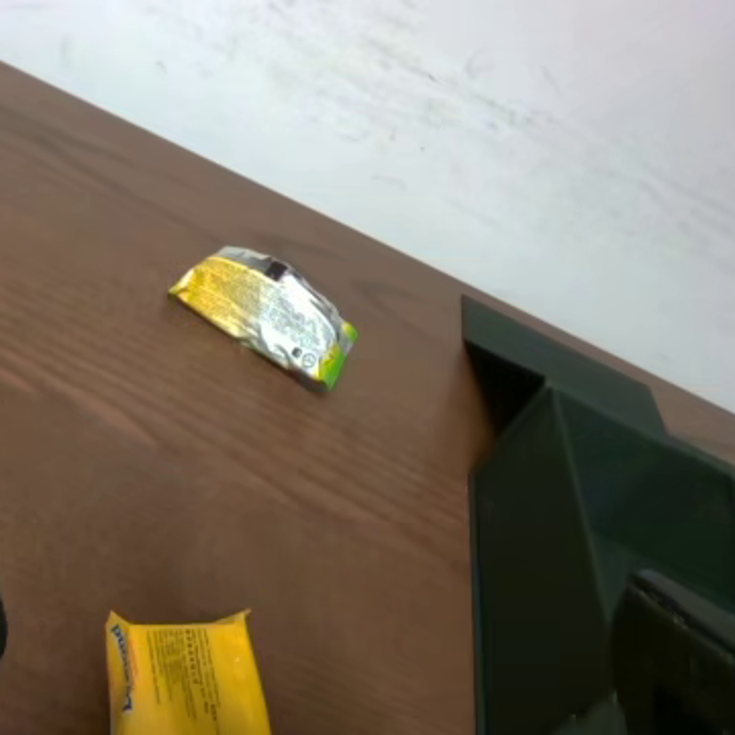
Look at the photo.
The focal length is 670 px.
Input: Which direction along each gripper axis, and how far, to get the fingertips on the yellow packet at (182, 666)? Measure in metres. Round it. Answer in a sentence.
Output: In the end effector's own frame, reaching the yellow packet at (182, 666) takes a move of 0.04 metres left, 0.11 metres down and 0.08 metres forward.
